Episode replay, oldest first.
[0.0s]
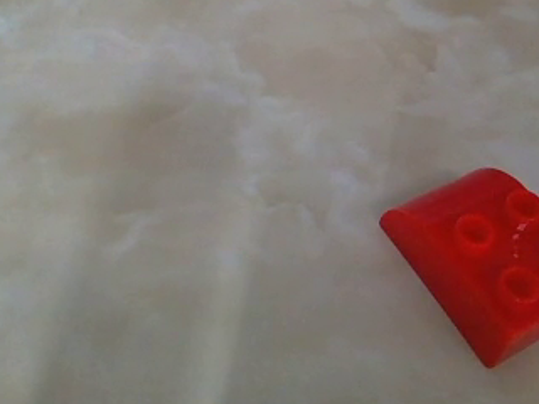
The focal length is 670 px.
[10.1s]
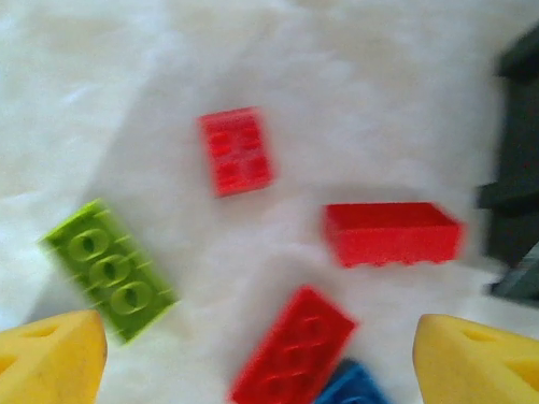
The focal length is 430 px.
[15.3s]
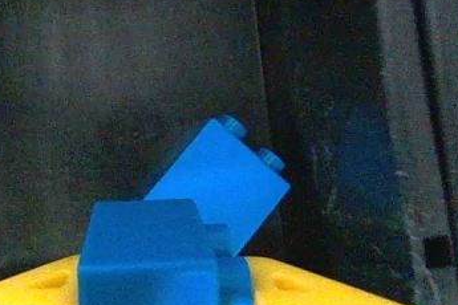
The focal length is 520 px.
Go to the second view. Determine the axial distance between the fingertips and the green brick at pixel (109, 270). The remaining forward travel before the fingers are even with the green brick at pixel (109, 270) is 9.1cm.
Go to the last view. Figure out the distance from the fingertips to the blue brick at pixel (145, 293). The blue brick at pixel (145, 293) sits 2.4cm from the gripper's fingertips.
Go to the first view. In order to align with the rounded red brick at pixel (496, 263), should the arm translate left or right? Relative to my fingers, the rounded red brick at pixel (496, 263) is on my right.
